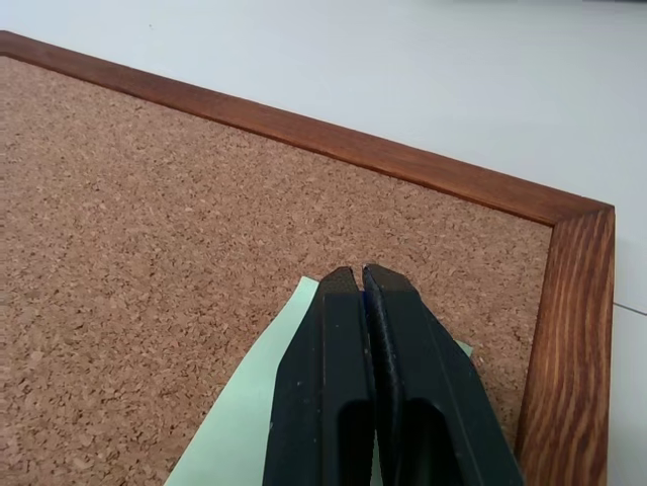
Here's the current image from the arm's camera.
What is the distance between the camera and the green note at (248,430)? 9 cm
Tell which is farther away: pixel (487,245) or pixel (418,78). pixel (418,78)
Work out how far pixel (151,221) is from the camera's viewpoint. 13 cm
which one is more distant pixel (535,430) or pixel (222,192) pixel (222,192)
Can you tell if pixel (36,94) is more than 8.5 cm away from the camera? Answer yes or no. yes
I'd like the distance from the camera to pixel (400,91). 20 cm
Based on this photo, what's the distance between pixel (400,91) and the green note at (248,430)? 17 cm
